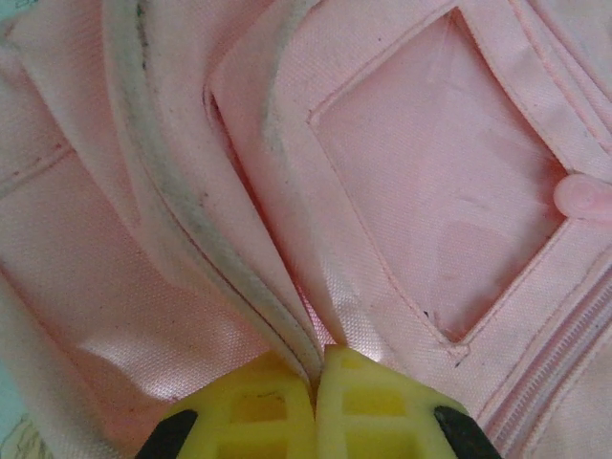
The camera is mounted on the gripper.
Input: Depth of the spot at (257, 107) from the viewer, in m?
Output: 0.096 metres
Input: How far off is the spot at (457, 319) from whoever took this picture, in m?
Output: 0.112 metres
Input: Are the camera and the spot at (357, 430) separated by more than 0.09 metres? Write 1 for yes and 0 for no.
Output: 0
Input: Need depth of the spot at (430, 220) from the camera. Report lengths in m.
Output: 0.115 metres
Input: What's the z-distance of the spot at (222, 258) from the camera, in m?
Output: 0.080 metres
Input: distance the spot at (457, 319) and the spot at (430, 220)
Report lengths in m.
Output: 0.031 metres
